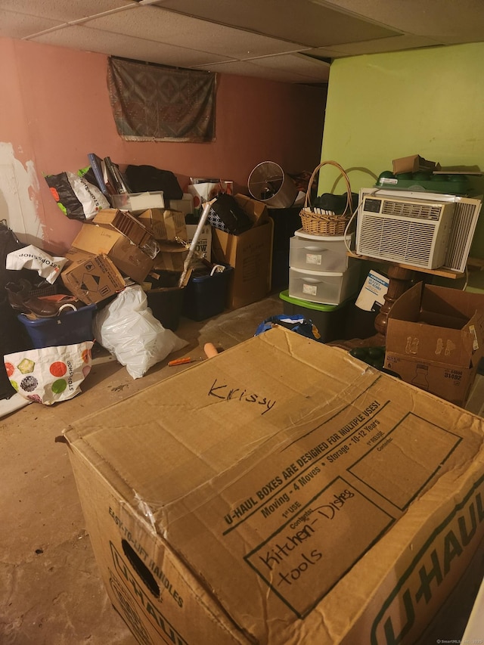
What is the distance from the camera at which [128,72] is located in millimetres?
3074

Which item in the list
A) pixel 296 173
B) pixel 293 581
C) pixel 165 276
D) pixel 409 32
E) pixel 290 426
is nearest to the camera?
pixel 293 581

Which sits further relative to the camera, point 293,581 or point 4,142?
point 4,142

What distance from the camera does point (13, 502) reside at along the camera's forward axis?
179 centimetres

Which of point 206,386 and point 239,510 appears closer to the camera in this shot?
point 239,510

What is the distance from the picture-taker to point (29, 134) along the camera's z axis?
2742 millimetres

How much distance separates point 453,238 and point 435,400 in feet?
5.66

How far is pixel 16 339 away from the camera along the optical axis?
2572 millimetres

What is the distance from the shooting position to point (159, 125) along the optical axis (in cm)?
339

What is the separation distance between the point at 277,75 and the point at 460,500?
4.01m

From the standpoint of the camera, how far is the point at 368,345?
9.11 ft

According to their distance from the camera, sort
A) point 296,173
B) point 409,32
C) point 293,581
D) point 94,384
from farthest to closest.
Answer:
point 296,173
point 94,384
point 409,32
point 293,581

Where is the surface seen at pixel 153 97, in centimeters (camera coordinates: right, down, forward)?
(-72, -182, 328)

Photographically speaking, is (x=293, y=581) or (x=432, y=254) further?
(x=432, y=254)

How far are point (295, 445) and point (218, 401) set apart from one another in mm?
203

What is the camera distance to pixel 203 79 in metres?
3.55

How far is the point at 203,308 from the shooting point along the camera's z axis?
11.5ft

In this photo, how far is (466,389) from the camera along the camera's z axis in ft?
5.67

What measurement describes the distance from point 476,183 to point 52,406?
9.47 ft

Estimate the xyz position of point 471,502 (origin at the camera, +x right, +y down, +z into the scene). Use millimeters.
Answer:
(395, 310, 698)

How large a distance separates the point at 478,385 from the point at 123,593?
2184 millimetres

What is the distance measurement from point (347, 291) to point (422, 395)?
2164mm

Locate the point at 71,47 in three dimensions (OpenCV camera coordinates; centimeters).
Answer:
(-115, -186, 274)
